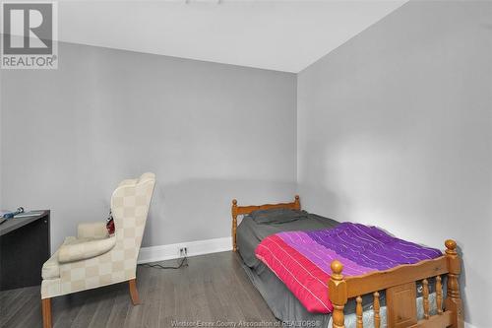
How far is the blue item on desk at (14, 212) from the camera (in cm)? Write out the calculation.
Endpoints: (2, 217), (24, 208)
Physical span ≈ 21.2 cm
Span in pixels = √((24 - 2)² + (217 - 208)²) = 24 px
Focal length ≈ 240 px
Depth = focal length · physical span / span in pixels = 240 · 21.2 / 24 = 212.0 cm
